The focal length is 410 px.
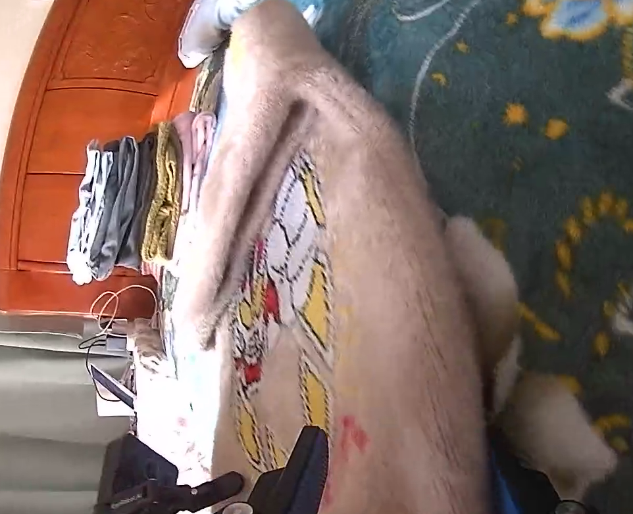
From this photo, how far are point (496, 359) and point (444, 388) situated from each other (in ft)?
0.065

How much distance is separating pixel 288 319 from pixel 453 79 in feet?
0.501

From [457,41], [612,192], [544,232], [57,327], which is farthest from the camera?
[57,327]

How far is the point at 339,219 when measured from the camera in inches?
6.88

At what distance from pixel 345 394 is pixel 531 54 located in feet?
0.495

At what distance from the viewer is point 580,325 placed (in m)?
0.089

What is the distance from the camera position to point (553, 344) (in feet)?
0.315

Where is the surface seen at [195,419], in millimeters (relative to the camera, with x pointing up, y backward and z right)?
(-254, -604, -209)

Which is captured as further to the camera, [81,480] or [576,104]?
[81,480]

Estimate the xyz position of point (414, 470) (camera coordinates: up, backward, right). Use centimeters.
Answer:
(-6.6, -11.0, 2.9)

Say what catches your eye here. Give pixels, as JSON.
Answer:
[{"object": "orange wooden headboard", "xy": [91, 78]}]

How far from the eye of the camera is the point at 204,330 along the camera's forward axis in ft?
1.235

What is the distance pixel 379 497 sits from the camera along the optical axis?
0.400 ft

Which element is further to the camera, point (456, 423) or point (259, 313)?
point (259, 313)

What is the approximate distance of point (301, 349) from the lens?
8.16 inches

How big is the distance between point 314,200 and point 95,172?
1.882 ft

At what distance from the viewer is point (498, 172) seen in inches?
4.94

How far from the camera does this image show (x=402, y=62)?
0.193 meters
